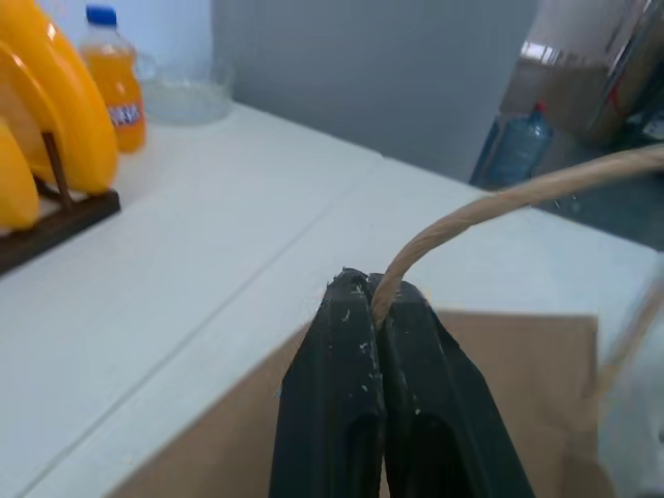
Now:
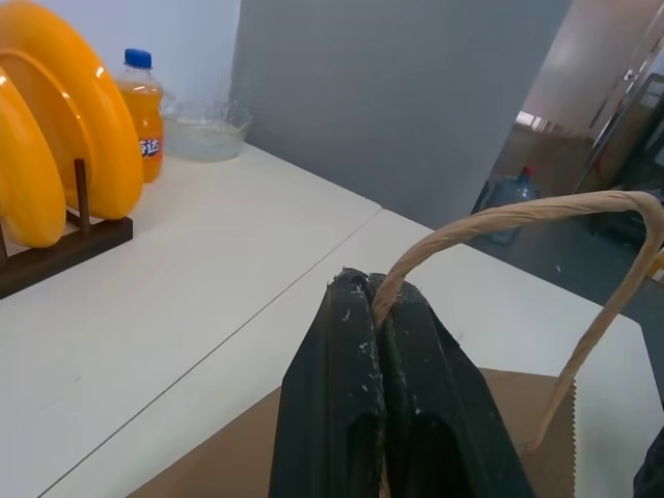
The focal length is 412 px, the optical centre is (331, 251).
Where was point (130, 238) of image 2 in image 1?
[117, 210]
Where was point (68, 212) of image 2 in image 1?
[46, 189]
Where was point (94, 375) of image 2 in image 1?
[88, 353]
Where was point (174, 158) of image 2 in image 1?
[159, 123]
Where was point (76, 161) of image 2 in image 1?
[44, 134]
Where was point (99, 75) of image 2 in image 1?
[50, 36]
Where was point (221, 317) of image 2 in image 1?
[215, 285]
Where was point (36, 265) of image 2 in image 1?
[20, 246]
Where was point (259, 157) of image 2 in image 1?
[250, 115]
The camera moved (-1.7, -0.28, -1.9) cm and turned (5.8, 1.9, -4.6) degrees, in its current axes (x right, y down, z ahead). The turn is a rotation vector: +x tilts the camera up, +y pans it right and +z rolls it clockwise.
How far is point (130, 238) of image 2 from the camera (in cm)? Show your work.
Match in image 1: (117, 210)
Lens distortion: small
With the camera's turn undone = (117, 210) rotated by (-5.8, -1.9, 4.6) degrees = (103, 234)
Parallax in x = 103 − 130 = -27 px
Pixels from centre = 103 − 331 = -228 px
Depth = (focal length × move right − pixels from centre × move ahead) / parallax = (412 × (-1.7) − (-228) × (-1.9)) / (-27) = (-700.4 − 433.2) / (-27) = -1133.6 / (-27) = 42.0 cm
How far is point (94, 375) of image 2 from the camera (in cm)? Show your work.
Match in image 1: (88, 353)
Lens distortion: small
With the camera's turn undone = (88, 353) rotated by (-5.8, -1.9, 4.6) degrees = (52, 380)
Parallax in x = 52 − 94 = -42 px
Pixels from centre = 52 − 331 = -279 px
Depth = (focal length × move right − pixels from centre × move ahead) / parallax = (412 × (-1.7) − (-279) × (-1.9)) / (-42) = (-700.4 − 530.1) / (-42) = -1230.5 / (-42) = 29.3 cm
